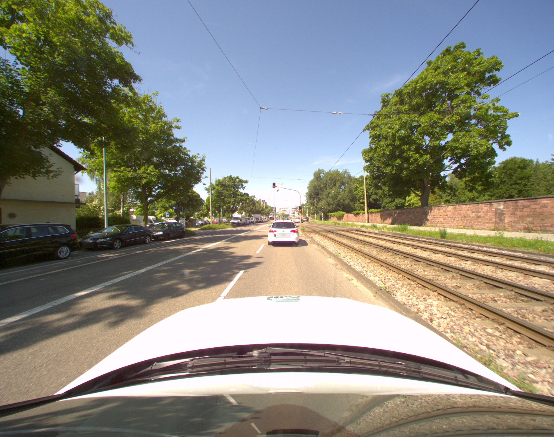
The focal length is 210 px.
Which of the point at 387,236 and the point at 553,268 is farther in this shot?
the point at 387,236

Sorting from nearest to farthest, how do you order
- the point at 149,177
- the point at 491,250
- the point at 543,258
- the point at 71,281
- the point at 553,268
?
1. the point at 71,281
2. the point at 553,268
3. the point at 543,258
4. the point at 491,250
5. the point at 149,177

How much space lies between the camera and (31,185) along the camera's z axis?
16229 millimetres

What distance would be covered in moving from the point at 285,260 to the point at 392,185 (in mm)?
21326

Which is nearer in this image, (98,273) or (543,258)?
(98,273)

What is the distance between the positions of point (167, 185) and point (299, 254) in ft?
54.1

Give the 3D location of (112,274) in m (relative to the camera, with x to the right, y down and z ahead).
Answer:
(-4.68, 1.58, 5.75)

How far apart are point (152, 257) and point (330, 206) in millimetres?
60816

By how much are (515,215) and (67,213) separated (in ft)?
112

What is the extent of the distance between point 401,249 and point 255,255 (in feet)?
21.2

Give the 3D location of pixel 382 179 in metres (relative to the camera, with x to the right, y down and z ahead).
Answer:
(11.65, -4.24, 23.70)

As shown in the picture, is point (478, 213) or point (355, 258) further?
point (478, 213)

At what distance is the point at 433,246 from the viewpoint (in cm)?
1023

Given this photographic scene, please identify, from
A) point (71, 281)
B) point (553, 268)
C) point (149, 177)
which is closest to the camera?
point (71, 281)

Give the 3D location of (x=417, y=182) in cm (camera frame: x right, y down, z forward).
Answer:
(1522, -379, 2308)

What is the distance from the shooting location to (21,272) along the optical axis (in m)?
6.85

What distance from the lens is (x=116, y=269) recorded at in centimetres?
649

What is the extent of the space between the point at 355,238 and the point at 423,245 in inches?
151

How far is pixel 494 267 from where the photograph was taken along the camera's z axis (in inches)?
235

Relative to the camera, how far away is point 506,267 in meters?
5.76

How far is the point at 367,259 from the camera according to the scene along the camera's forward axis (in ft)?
24.3

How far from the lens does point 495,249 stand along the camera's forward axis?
8324 millimetres

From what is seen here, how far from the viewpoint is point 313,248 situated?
10596mm
